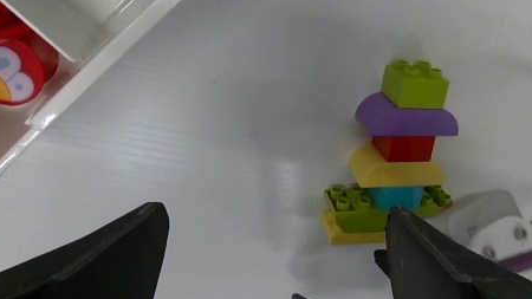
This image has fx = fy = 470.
### To slide the lime green brick at column 414, row 85 away from the centre of the photo, which side of it should you push on, right or left?
left

### Which side, right or left, should the arm veer to deliberately nudge the lime green brick at column 414, row 85?
right

### Measuring in pixels up from the bottom edge of the photo, is the blue brick at column 388, row 197 at a lesser height than the lime green brick at column 414, row 85?
yes

